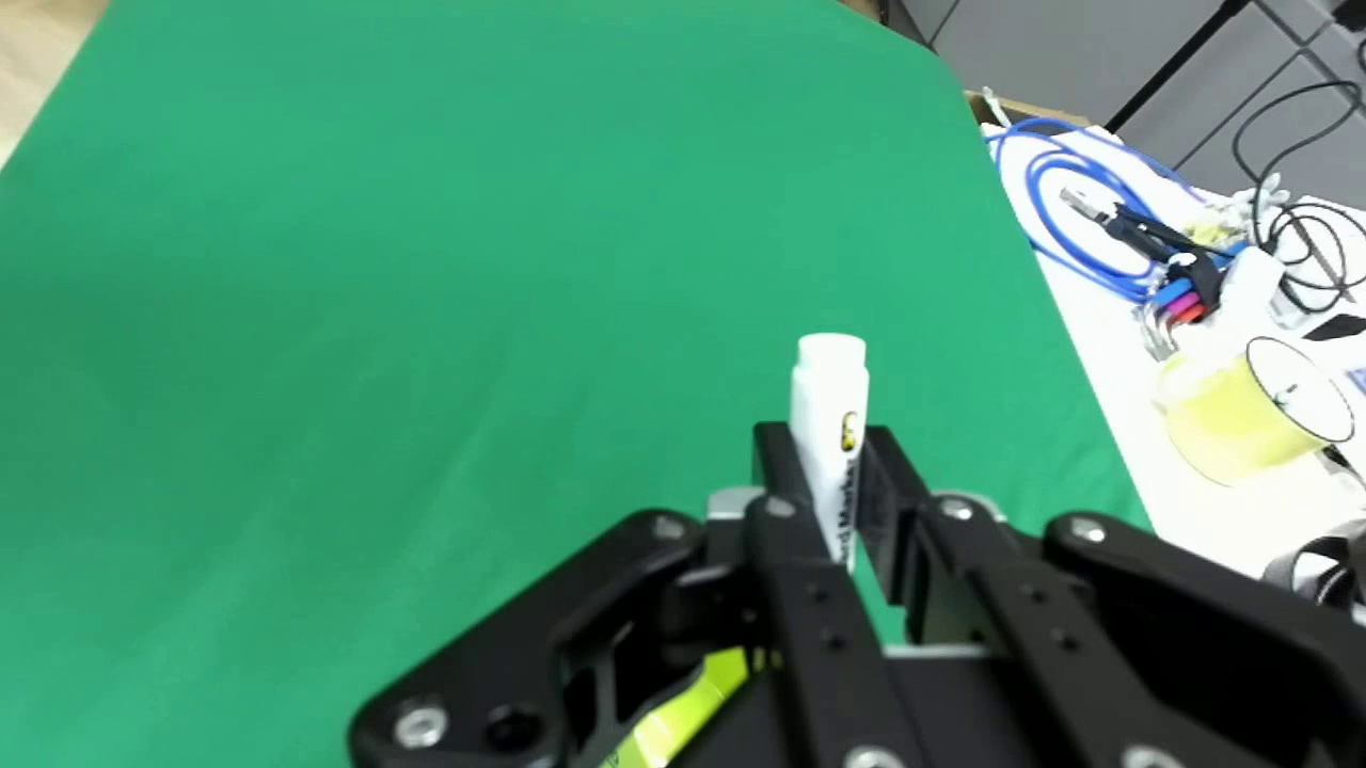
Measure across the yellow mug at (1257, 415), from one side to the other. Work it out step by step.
Physical size ≈ 8.9 cm
Edge pixels: (1234, 357), (1277, 466)
Apparent size = √((1277 − 1234)² + (466 − 357)²) = 117 px
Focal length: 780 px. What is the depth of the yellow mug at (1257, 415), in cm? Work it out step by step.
Distance from the camera = focal length × physical size / apparent size = 780 × 8.9 / 117 = 59.3 cm
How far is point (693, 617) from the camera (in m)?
0.120
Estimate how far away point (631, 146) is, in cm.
57.0
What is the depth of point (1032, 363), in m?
0.595
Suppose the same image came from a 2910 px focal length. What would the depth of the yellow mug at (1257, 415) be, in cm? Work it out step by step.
Distance from the camera = focal length × physical size / apparent size = 2910 × 8.9 / 117 = 221.4 cm
